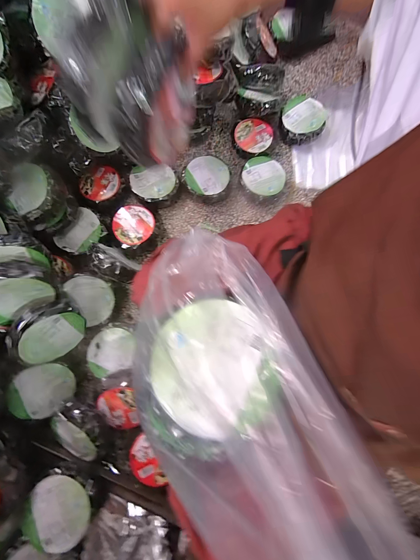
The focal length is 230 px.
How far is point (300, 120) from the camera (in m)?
0.84
